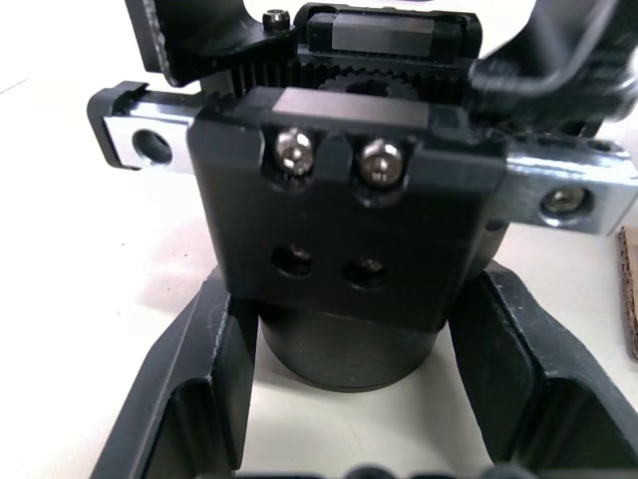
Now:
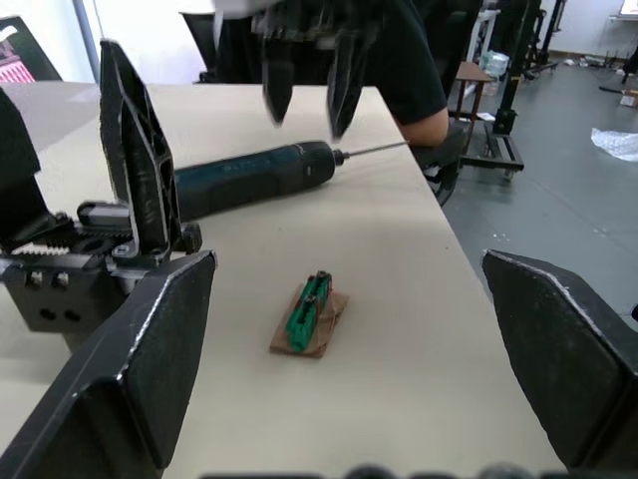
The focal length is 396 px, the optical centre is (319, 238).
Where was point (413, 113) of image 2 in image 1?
out of view
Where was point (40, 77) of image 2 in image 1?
out of view
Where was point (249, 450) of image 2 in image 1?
out of view
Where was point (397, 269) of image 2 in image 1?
out of view
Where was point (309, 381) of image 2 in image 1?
out of view
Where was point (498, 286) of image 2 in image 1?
on the gripper
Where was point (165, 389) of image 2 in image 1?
on the gripper
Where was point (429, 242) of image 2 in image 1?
out of view
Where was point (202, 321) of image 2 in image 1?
on the gripper
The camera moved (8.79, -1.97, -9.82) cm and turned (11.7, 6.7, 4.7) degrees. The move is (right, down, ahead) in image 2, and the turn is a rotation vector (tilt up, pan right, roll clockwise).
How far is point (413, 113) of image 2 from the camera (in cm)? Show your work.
Same point in image 1: out of view, so can't triangulate
Estimated depth: about 79.1 cm
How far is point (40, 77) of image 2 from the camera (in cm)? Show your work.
Same point in image 1: out of view, so can't triangulate
Estimated depth: about 91.9 cm
